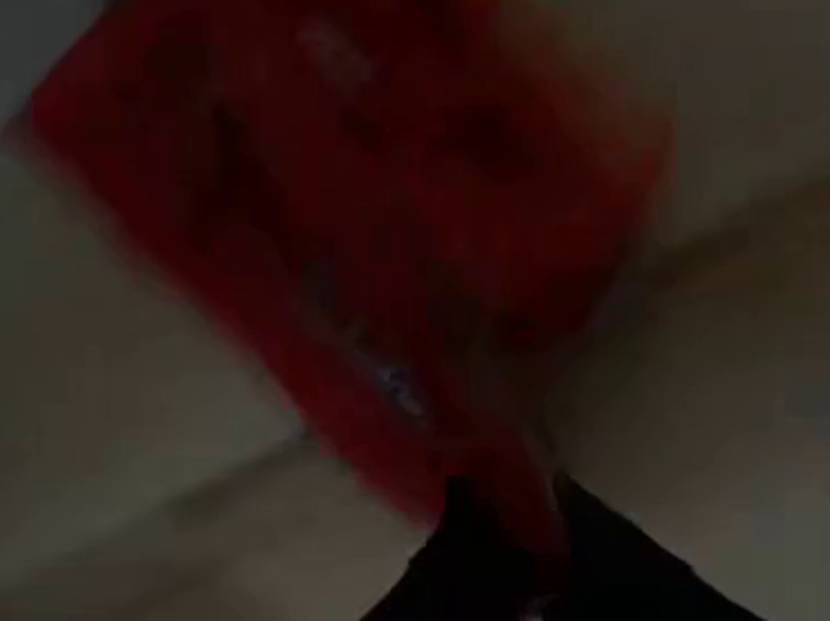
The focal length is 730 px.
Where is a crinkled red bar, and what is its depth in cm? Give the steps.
Location: (384, 198)
Edges: (252, 349), (559, 53)
Size in pixels = √((559 - 252)² + (349 - 53)²) = 426 px
Physical size ≈ 5.3 cm
Depth = focal length · physical size / size in pixels = 730 · 5.3 / 426 = 9.1 cm
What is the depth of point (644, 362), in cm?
10.2
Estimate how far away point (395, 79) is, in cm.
8.1
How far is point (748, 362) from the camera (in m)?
0.10
